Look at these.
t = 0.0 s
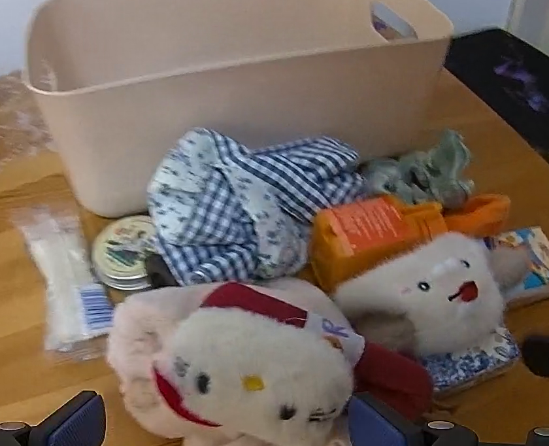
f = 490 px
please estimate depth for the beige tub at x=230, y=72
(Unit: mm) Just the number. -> 261
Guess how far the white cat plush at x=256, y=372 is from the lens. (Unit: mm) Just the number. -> 151
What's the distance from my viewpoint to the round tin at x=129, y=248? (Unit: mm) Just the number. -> 297
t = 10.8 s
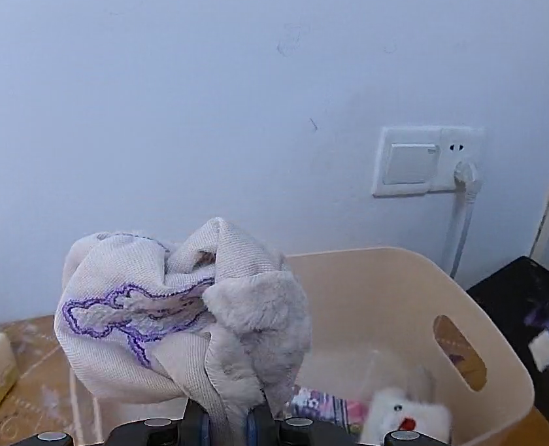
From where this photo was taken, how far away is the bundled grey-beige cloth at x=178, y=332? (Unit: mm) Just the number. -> 117
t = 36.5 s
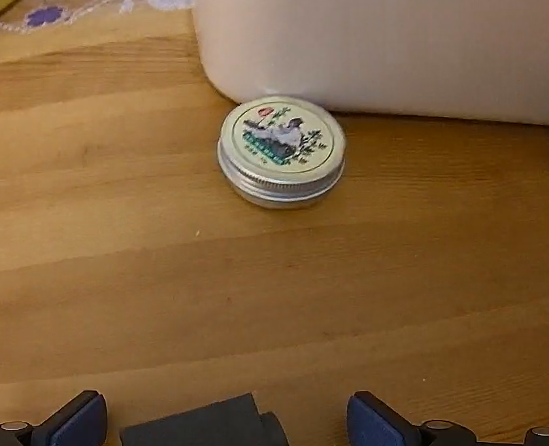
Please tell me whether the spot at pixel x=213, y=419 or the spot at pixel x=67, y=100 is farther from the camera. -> spot at pixel x=67, y=100
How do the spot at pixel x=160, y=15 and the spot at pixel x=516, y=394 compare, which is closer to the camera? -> spot at pixel x=516, y=394
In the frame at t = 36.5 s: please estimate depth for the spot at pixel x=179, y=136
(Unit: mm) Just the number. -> 223
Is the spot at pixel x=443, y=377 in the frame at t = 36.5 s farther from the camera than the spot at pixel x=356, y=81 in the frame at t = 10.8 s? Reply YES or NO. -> NO
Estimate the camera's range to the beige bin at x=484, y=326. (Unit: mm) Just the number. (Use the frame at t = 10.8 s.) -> 348
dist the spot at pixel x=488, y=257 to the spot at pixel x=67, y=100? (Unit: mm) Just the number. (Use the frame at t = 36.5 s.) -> 218
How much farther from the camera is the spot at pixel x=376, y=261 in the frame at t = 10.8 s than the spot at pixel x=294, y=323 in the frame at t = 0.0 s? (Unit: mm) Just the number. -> 256
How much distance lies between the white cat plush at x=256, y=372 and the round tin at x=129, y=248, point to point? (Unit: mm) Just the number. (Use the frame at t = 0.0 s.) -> 172
